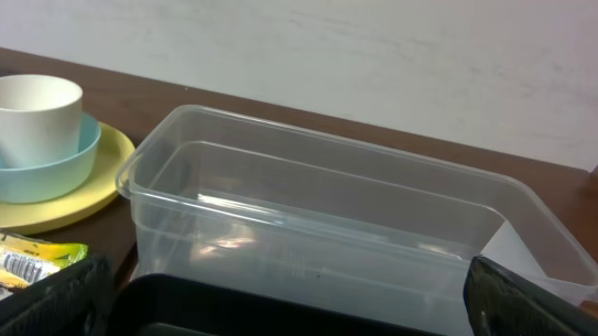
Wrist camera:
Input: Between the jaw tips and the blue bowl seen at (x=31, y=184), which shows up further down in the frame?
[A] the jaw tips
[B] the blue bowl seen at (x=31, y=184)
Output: [A] the jaw tips
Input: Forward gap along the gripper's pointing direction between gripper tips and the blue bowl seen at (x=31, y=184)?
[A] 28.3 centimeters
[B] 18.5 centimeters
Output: [B] 18.5 centimeters
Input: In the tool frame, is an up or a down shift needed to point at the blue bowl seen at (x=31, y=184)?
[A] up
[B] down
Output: [B] down
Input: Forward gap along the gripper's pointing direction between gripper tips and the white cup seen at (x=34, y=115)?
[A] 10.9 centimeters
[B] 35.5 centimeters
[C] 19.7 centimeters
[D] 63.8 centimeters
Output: [C] 19.7 centimeters
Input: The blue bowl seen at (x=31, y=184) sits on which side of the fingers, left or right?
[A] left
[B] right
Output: [A] left
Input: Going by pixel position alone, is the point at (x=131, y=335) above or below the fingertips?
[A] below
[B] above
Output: [A] below
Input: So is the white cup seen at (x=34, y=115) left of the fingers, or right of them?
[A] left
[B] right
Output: [A] left
